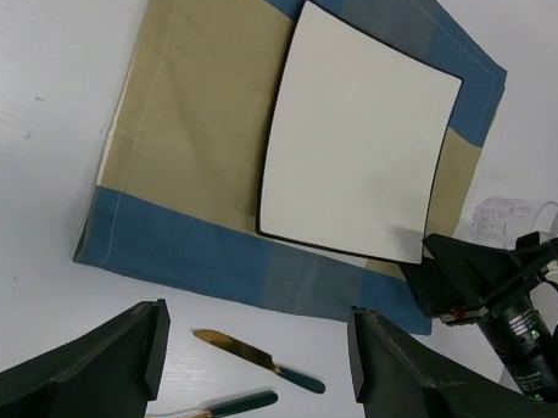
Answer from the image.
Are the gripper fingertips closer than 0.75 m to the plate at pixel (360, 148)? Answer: Yes.
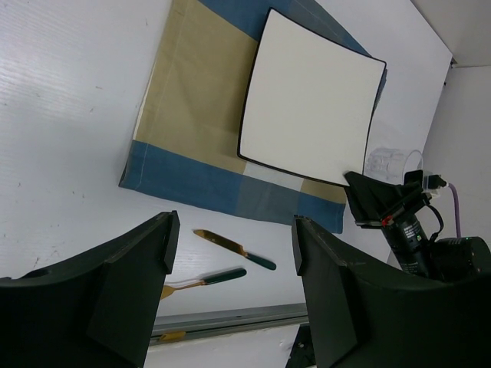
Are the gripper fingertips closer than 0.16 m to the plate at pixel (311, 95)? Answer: No.
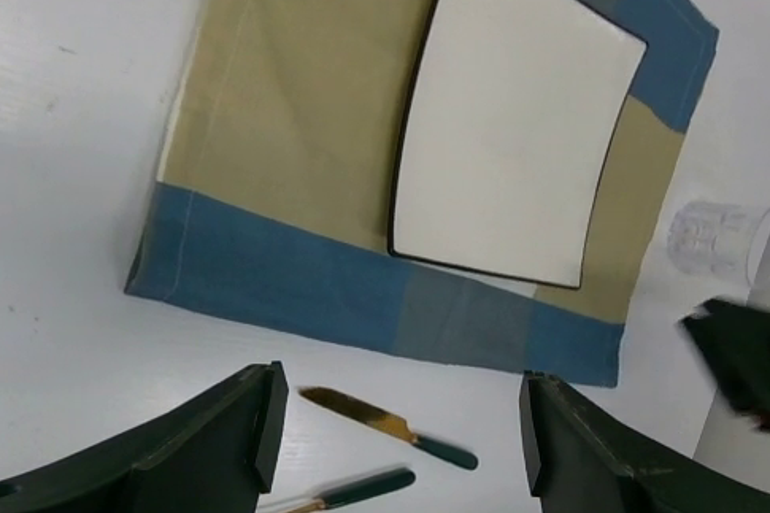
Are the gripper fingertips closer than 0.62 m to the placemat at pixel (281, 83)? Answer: Yes.
